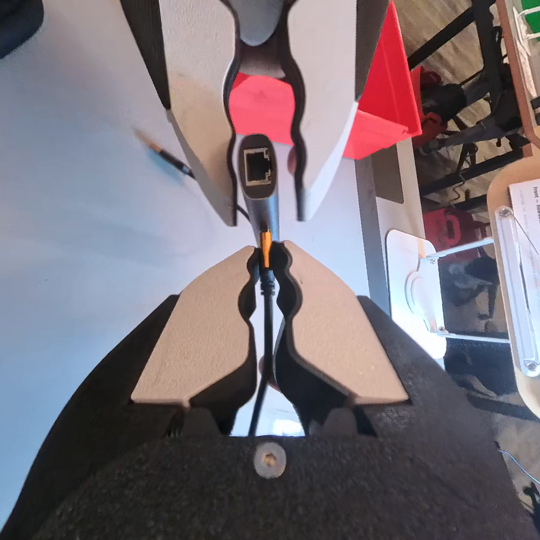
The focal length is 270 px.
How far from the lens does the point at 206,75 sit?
105mm

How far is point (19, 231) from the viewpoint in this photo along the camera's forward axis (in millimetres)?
213

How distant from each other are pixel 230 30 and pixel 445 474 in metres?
0.143

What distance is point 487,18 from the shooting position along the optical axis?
1456mm

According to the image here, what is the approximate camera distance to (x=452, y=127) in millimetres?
2392

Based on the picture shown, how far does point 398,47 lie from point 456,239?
1491 millimetres

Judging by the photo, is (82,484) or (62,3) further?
(62,3)

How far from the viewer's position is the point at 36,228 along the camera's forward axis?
0.219m

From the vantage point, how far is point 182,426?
0.201ft

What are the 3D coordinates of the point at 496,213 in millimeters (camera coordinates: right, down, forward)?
(307, -76, 369)

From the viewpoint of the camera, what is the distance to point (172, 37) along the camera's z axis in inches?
3.91

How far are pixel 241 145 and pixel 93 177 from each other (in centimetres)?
20.7

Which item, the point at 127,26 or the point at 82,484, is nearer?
the point at 82,484

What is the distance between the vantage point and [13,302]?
20.5cm

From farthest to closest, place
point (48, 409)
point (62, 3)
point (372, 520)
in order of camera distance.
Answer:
point (62, 3) > point (48, 409) > point (372, 520)

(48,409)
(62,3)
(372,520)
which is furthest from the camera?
(62,3)

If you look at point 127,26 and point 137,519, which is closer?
point 137,519

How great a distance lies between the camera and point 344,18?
10.2 cm

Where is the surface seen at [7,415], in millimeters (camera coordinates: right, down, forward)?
(-185, 103, 195)

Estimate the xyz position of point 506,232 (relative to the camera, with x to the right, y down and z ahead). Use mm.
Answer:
(302, -48, 348)

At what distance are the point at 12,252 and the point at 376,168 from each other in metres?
0.517

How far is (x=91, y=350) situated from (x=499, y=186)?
0.519m

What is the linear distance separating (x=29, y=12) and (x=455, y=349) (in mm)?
2325
